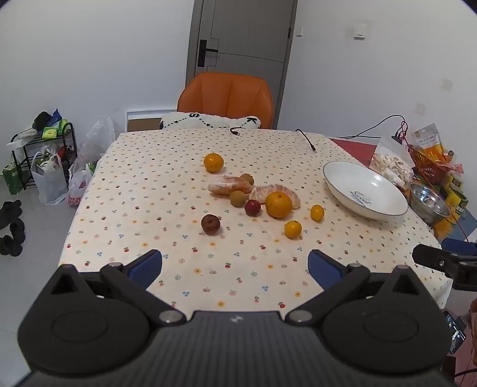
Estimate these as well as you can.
The white plate and the brown fruit at (210,224): which is further from the camera?
1: the brown fruit
2: the white plate
-> 2
How wide is the brown fruit at (210,224), so I know how far to open the claw?
1: 2.6 centimeters
2: 4.9 centimeters
-> 1
how far away is the red fruit at (252,207) from the camera in this shot
1: 33.2 centimeters
2: 18.9 centimeters
3: 58.2 centimeters
4: 102.1 centimeters
-> 1
Where along the depth axis is the orange chair, counting from the camera?
1: 104.5 centimeters
2: 60.0 centimeters
-> 1
